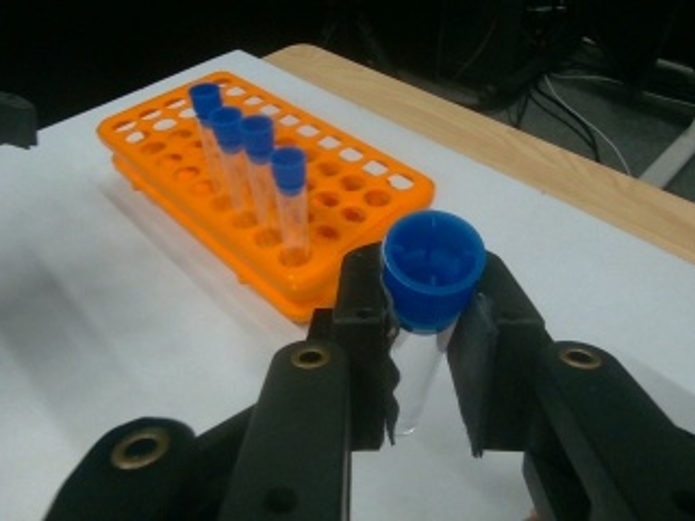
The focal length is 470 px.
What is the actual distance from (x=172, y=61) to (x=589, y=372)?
126.9 centimetres

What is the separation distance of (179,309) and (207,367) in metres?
0.050

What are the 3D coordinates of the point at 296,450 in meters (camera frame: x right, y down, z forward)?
(-0.006, 0.021, 0.053)

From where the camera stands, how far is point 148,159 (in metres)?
0.335

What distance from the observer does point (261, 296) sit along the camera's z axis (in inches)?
12.08

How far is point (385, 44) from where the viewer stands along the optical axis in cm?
153.3

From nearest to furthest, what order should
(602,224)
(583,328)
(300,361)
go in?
(300,361) → (583,328) → (602,224)

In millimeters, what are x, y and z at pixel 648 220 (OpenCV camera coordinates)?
(242, -32, 367)

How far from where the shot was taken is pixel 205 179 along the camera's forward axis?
0.316m

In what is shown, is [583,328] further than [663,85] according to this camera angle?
No

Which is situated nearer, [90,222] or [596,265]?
[596,265]

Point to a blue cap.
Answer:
(433, 270)

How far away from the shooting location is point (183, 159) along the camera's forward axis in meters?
0.333

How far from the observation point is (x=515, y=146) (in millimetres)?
441

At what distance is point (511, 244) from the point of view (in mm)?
328

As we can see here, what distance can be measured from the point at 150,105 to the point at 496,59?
135.7 centimetres

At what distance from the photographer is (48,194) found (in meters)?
0.389

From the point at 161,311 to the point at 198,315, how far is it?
0.98 inches
